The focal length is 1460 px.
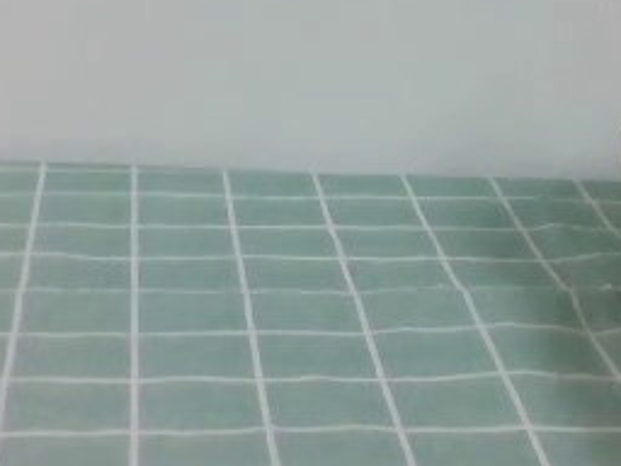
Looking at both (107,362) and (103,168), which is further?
(103,168)

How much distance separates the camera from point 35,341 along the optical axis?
0.562 meters

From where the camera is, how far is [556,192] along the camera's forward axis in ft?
2.392

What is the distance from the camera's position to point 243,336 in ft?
1.881

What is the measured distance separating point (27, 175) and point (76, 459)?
26.4 cm

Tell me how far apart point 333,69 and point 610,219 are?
15.2 centimetres

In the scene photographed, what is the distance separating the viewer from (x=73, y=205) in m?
0.689

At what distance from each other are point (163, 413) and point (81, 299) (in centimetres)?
9.7

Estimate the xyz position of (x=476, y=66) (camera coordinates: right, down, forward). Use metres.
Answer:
(0.082, -0.082, 0.722)

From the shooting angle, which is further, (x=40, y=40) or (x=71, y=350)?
(x=40, y=40)

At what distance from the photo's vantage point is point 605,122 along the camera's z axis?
2.423ft

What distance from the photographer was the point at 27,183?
0.712 meters

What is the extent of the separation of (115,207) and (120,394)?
17.7 centimetres

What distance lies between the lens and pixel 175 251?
25.47 inches

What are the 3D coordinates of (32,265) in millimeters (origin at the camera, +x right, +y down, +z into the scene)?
(-118, 14, 624)

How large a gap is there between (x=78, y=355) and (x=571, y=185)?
29.4 cm

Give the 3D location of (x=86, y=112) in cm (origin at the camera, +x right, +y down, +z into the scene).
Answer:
(-11.1, -6.0, 72.2)

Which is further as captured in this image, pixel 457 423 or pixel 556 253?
pixel 556 253

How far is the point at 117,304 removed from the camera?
59.3 centimetres

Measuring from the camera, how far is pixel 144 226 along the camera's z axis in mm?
668

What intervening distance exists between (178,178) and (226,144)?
0.098 feet
